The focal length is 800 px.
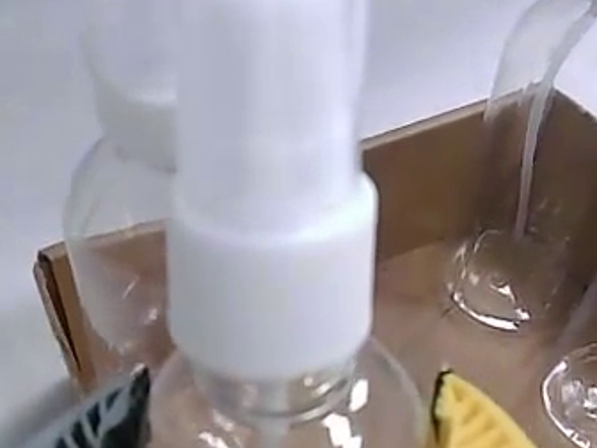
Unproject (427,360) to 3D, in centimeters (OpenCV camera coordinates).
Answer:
(3.6, 3.8, 22.7)

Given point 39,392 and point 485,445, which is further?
point 39,392

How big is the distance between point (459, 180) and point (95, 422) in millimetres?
147

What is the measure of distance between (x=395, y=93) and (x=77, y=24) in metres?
0.124

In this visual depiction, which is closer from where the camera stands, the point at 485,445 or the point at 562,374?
the point at 485,445

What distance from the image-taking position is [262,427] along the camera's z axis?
3.88 inches

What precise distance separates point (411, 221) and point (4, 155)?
0.137 m

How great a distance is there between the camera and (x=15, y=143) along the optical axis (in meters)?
0.269

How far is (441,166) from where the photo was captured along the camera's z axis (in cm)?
21.7

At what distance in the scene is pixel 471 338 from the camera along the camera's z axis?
9.08 inches

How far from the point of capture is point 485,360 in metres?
0.226

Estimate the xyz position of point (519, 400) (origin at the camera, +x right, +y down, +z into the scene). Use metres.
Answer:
(0.060, 0.048, 0.218)

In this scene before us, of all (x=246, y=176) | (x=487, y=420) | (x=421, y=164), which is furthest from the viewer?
(x=421, y=164)

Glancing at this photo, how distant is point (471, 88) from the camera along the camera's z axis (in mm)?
316

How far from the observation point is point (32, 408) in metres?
0.211

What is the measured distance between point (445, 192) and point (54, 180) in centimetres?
12.6

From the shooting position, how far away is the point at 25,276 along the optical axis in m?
0.235

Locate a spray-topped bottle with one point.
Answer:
(270, 299)
